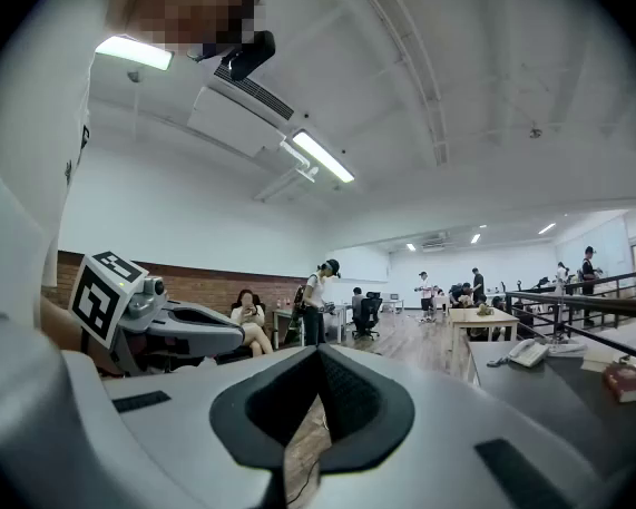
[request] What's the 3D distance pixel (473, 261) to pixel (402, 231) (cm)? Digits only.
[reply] 414.1
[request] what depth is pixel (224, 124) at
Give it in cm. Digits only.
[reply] 140.1
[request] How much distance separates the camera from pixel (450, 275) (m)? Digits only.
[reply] 5.118
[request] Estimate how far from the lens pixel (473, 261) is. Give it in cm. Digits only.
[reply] 459.0
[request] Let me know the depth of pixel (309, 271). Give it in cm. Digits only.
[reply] 378.5
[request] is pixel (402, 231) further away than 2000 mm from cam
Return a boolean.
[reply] true
